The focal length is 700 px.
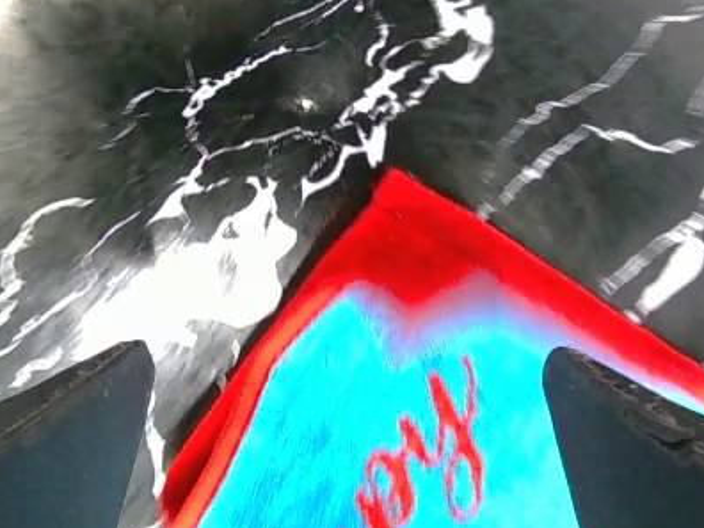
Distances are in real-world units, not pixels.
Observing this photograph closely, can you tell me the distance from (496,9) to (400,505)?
5.68 inches

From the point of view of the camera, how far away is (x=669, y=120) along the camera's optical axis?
0.610 ft

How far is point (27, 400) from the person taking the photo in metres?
0.105

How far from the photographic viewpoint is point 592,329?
0.208 m

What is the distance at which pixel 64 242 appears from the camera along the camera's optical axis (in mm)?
165

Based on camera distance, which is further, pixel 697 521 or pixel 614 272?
pixel 614 272

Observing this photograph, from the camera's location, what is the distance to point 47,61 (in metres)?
0.147

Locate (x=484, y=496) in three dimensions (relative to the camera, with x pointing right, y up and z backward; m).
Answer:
(0.043, -0.075, -0.222)

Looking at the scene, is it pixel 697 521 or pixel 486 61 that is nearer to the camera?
pixel 697 521

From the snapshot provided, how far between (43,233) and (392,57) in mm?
92

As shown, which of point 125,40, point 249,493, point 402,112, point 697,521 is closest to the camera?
point 697,521

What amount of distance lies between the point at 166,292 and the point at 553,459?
0.443 feet

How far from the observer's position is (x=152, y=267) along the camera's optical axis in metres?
0.173

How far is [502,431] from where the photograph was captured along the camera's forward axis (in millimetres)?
214

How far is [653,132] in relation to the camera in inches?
7.34

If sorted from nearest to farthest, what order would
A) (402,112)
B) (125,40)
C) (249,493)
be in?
1. (125,40)
2. (402,112)
3. (249,493)

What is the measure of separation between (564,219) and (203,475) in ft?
0.398

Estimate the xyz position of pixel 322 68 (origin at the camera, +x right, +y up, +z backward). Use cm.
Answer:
(-0.7, 4.5, -16.0)

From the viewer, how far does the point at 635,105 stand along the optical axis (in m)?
0.182

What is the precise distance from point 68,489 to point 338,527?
115 mm

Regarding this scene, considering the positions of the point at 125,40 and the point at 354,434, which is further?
the point at 354,434

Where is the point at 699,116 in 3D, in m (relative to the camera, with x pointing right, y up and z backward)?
(0.095, 0.040, -0.188)
